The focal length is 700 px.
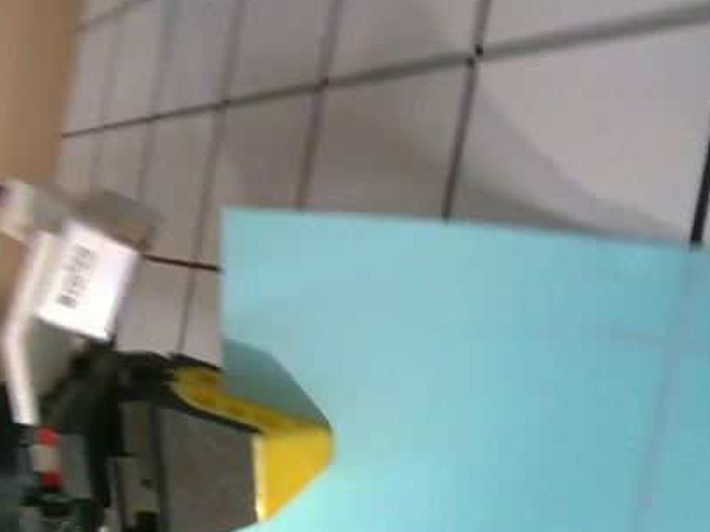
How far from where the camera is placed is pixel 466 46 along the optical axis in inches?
11.40

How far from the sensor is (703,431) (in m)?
0.194

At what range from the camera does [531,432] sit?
0.768 ft

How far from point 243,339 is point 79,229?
2.96 inches

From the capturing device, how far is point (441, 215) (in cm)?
28.3

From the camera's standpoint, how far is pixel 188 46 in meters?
0.484

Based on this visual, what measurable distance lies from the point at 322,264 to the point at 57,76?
1.995 feet

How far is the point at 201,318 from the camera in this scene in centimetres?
41.4

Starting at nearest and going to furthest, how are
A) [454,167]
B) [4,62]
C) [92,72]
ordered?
[454,167]
[92,72]
[4,62]

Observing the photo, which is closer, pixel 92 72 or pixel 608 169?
pixel 608 169

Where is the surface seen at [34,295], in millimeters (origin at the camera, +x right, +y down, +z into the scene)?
(-100, 9, 214)

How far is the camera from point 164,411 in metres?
0.226

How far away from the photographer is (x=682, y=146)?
215mm

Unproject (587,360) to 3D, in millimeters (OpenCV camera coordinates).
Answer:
(75, 31, 224)

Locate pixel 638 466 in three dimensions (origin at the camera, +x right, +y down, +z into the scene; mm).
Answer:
(86, 60, 205)

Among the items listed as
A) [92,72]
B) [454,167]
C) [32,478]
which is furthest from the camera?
[92,72]

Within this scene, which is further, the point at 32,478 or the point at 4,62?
the point at 4,62

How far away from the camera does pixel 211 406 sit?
0.240 meters

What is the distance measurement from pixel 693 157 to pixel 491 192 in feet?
0.244

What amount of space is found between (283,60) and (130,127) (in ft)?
0.661

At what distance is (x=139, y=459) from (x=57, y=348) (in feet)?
0.158

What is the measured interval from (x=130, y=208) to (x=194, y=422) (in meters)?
0.075

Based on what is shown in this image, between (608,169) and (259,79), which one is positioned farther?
(259,79)
